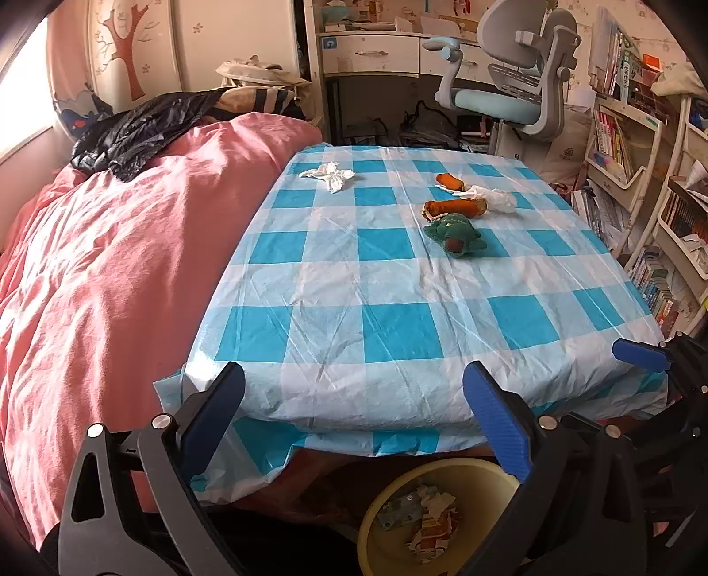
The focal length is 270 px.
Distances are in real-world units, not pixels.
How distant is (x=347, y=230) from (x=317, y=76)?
0.974m

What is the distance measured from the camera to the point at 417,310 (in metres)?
0.213

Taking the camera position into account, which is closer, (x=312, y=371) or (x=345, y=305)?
(x=312, y=371)

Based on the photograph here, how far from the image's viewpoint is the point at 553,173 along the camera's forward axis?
770 mm

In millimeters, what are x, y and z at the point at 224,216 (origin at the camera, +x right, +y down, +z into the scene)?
(-162, -90, 311)

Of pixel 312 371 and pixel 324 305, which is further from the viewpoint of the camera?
pixel 324 305

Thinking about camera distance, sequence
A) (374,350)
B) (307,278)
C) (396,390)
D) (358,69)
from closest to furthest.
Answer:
(396,390) < (374,350) < (307,278) < (358,69)

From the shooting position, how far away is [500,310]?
0.681 ft

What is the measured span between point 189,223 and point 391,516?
55.4cm

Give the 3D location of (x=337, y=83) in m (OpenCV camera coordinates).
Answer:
(-0.087, -1.226, 1.303)

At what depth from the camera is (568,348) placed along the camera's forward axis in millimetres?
169

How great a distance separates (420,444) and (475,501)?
30.6cm

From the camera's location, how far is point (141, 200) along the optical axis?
0.301 meters

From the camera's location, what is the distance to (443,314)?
0.682ft

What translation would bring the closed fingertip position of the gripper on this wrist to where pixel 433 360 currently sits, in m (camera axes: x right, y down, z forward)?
(0.056, 0.015, 0.047)

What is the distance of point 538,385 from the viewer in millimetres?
154

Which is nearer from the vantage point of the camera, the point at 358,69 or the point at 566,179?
the point at 566,179

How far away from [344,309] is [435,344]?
0.248 feet

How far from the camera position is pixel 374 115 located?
1.446 meters

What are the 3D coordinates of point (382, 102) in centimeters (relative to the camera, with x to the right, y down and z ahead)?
(18.6, -112.7, 137.9)

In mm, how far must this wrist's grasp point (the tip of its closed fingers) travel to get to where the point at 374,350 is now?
59

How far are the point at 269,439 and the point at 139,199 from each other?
15.25 inches

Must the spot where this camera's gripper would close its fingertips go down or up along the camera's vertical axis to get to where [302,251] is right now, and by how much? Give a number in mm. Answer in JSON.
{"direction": "up", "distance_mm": 71}

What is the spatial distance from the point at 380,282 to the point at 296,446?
0.514 ft

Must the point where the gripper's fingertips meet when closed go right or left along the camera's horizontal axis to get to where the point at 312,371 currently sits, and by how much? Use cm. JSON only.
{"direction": "left", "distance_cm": 2.6}

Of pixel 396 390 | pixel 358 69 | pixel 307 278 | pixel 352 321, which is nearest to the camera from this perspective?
pixel 396 390

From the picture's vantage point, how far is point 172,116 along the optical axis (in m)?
0.513
